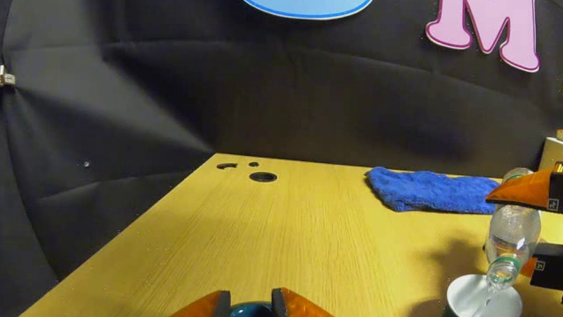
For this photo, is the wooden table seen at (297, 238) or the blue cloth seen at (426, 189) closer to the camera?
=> The wooden table sits closer.
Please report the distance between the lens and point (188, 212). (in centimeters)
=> Depth: 39.5 centimeters.
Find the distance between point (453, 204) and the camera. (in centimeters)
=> About 43.6 centimeters from the camera.
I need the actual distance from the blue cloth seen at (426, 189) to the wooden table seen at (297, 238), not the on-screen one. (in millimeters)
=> Around 285 millimeters, point to point.
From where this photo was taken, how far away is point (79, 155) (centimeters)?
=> About 51.5 centimeters.
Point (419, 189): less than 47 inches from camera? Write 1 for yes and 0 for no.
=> 1
